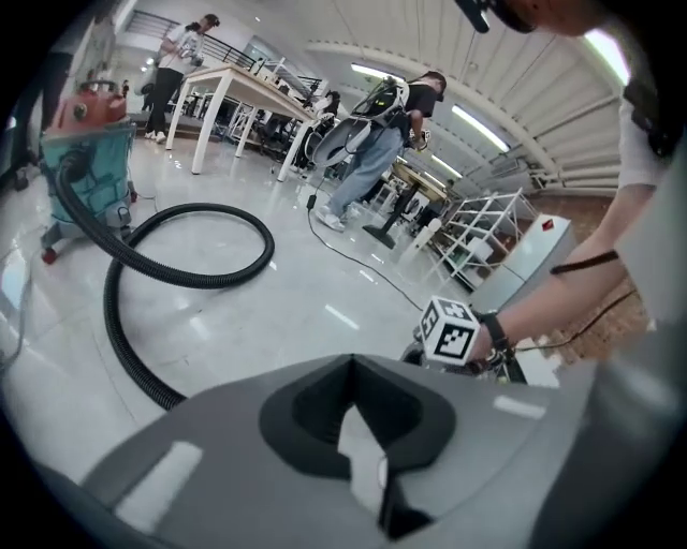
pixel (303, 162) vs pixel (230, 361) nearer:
pixel (230, 361)
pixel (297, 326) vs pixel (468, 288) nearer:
pixel (297, 326)
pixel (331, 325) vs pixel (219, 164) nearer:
pixel (331, 325)
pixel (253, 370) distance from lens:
289 mm
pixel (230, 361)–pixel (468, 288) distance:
3434 mm
